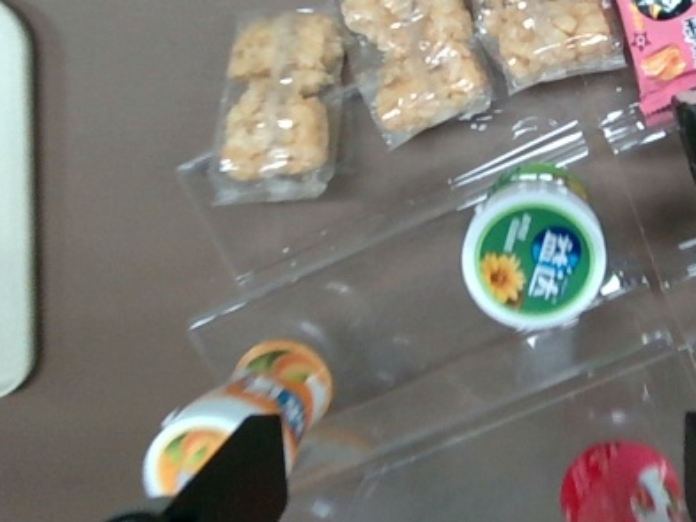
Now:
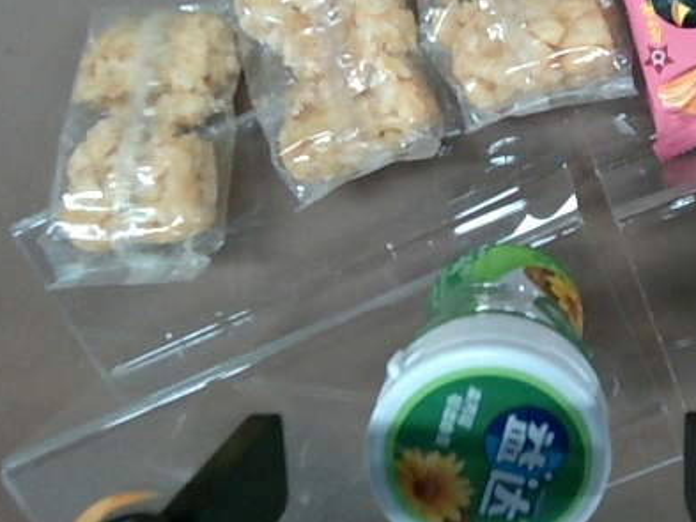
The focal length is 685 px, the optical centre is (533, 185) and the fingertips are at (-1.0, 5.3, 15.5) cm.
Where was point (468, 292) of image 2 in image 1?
[515, 183]
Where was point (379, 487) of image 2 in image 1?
[471, 278]
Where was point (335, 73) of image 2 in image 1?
[416, 54]
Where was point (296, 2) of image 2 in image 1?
[388, 5]
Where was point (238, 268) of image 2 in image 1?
[338, 202]
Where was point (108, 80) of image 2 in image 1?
[253, 61]
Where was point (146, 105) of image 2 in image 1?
[281, 77]
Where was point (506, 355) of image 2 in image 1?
[545, 197]
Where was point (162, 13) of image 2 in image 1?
[289, 14]
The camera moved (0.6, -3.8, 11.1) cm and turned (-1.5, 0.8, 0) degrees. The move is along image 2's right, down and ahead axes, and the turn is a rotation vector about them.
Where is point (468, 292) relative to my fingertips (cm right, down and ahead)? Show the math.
In image 1: (515, 183)
Lens distortion: small
Without the rotation = (515, 183) rotated by (1.5, -0.8, 0) degrees = (505, 165)
Shift in y = 165 - 292 = -127 px
Pixels from centre = 165 - 185 = -20 px
Depth = (focal length × move down - pixels from centre × move ahead) / shift = (685 × (-3.8) - (-20) × 11.1) / (-127) = (-2603 - (-222)) / (-127) = -2381 / (-127) = 18.7 cm
Right of the camera = (x - centre x) × depth / focal length = (468 - 533) × 18.7 / 685 = -1.8 cm
Down from the camera = (y - centre y) × depth / focal length = (292 - 185) × 18.7 / 685 = 2.9 cm
Offset = (right, down, depth) - fingertips = (-1.8, 2.9, 18.7) - (-1.0, 5.3, 15.5) = (-0.8, -2.4, 3.2) cm
Would the fingertips close on that exact spot? no
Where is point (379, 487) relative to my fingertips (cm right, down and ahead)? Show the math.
In image 1: (471, 278)
Lens distortion: small
Without the rotation = (471, 278) rotated by (1.5, -0.8, 0) degrees = (462, 260)
Shift in y = 260 - 487 = -227 px
Pixels from centre = 260 - 185 = 75 px
Depth = (focal length × move down - pixels from centre × move ahead) / shift = (685 × (-3.8) - 75 × 11.1) / (-227) = (-2603 - 832.5) / (-227) = -3435.5 / (-227) = 15.1 cm
Right of the camera = (x - centre x) × depth / focal length = (379 - 533) × 15.1 / 685 = -3.4 cm
Down from the camera = (y - centre y) × depth / focal length = (487 - 185) × 15.1 / 685 = 6.7 cm
Offset = (right, down, depth) - fingertips = (-3.4, 6.7, 15.1) - (-1.0, 5.3, 15.5) = (-2.4, 1.4, -0.4) cm
Would the fingertips close on that exact spot? maybe
